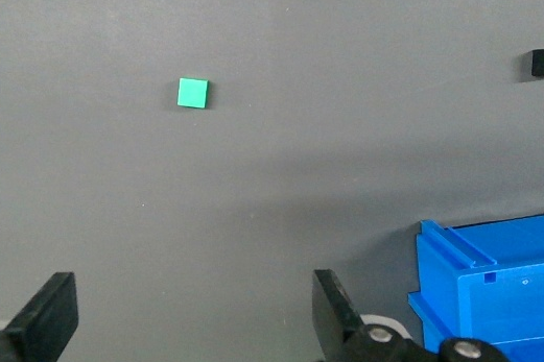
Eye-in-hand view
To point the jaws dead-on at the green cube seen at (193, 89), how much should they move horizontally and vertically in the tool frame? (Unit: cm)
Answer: It's 2.6 cm to the left and 10.3 cm up.
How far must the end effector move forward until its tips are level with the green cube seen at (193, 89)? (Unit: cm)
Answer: Roughly 37.0 cm ahead of the tips.
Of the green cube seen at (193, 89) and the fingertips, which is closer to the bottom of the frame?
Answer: The fingertips are closer to the bottom edge than the green cube seen at (193, 89).
